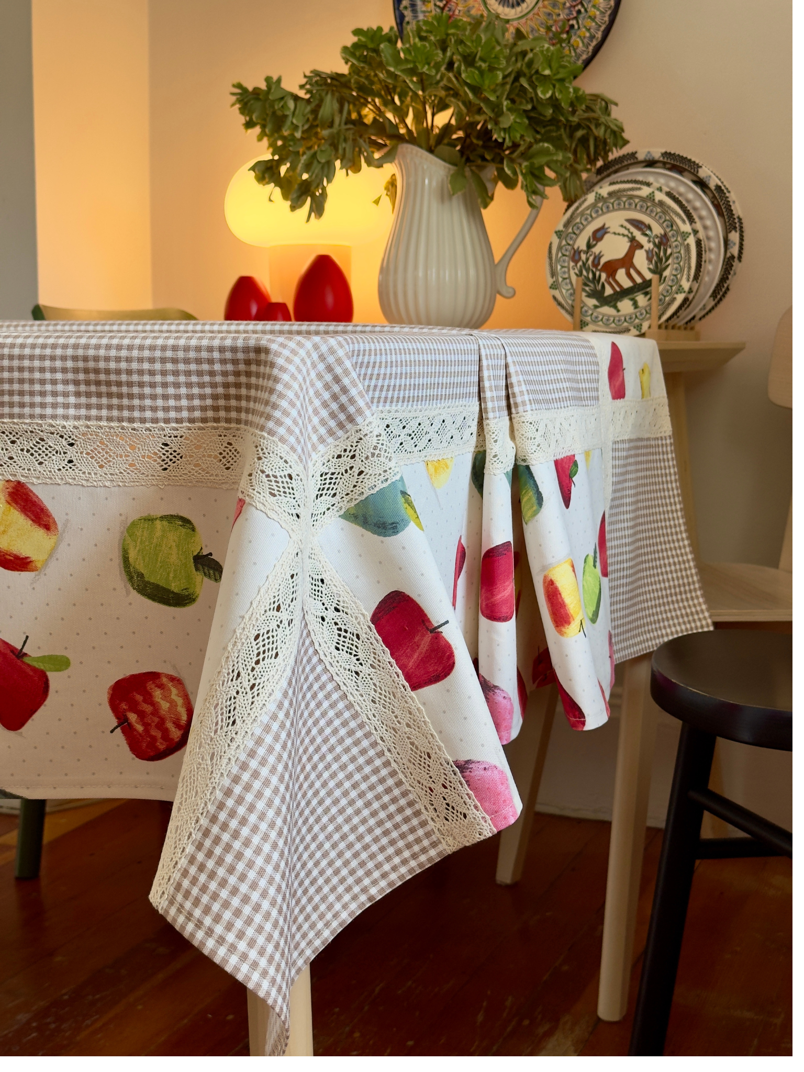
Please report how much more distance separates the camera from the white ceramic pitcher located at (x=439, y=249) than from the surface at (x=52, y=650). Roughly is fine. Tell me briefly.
by 0.6 m
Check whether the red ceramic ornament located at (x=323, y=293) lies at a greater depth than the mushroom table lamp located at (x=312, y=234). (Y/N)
N.
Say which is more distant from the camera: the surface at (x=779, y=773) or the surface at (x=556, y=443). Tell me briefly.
The surface at (x=779, y=773) is further.
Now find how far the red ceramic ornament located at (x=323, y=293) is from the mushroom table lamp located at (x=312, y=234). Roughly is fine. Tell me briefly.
They're about 0.5 m apart.
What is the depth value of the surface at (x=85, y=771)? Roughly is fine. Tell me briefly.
It's about 1.4 m away.
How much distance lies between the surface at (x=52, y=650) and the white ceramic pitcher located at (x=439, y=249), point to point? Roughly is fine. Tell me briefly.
roughly 0.9 m
